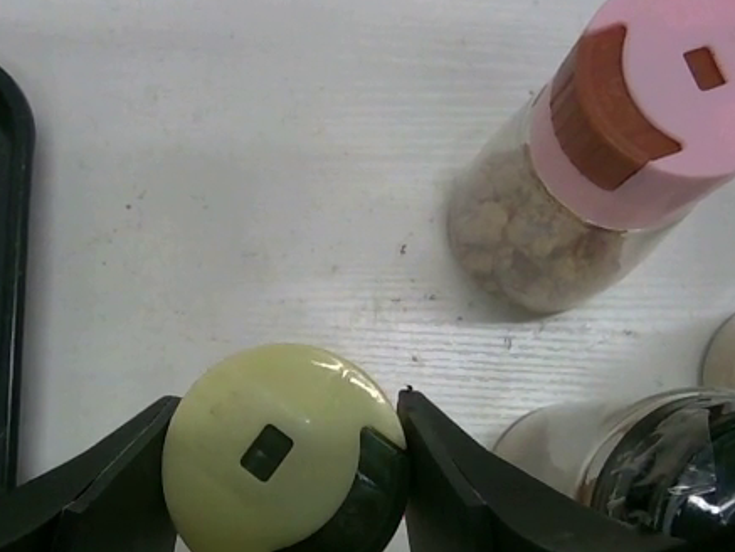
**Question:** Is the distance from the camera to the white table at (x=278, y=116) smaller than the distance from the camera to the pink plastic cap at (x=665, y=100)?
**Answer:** No

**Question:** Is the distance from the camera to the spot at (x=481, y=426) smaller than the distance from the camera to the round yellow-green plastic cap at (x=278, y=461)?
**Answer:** No

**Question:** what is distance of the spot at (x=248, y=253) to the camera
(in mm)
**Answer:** 241

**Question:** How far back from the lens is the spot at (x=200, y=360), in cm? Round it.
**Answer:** 23

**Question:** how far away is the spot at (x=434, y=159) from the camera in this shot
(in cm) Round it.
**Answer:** 25

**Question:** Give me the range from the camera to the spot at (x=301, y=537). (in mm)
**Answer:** 112

